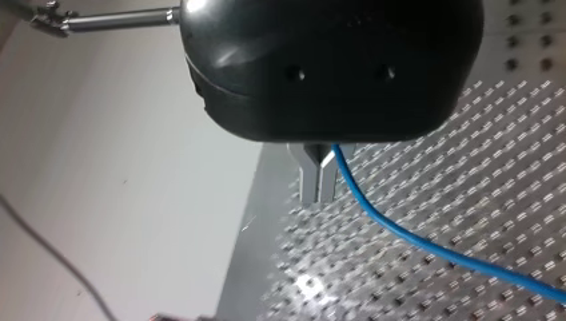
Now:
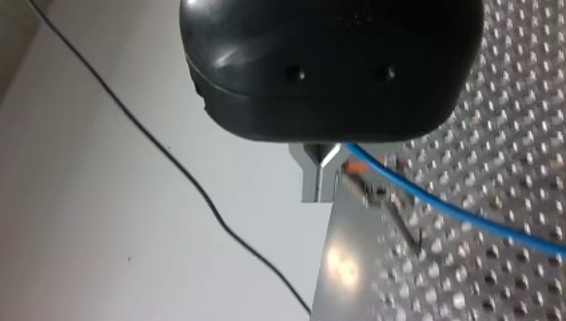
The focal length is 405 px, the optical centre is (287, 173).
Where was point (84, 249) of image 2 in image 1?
[32, 284]
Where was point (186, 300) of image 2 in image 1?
out of view
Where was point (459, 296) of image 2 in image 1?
out of view
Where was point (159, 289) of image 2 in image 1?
out of view
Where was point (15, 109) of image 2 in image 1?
out of view
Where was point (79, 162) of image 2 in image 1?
[34, 194]
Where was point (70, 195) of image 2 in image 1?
[22, 228]
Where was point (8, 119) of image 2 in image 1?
out of view
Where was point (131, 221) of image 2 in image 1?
[80, 258]
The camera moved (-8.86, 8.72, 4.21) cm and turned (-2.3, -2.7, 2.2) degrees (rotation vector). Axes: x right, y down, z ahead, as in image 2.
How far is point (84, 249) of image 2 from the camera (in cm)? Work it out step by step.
Same point in image 1: (32, 284)
Lens distortion: small
Without the rotation = (32, 284) rotated by (2.3, 2.7, -2.2) degrees = (64, 273)
Parallax in y = 273 - 249 = 24 px
Pixels from centre = 273 - 173 = 100 px
Depth = (focal length × move down - pixels from centre × move ahead) / parallax = (405 × 8.72 - 100 × 4.21) / 24 = (3531.6 - 421) / 24 = 3110.6 / 24 = 129.6 cm
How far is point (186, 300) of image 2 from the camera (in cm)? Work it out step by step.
Same point in image 1: out of view, so can't triangulate
Estimated depth ≈ 110.3 cm
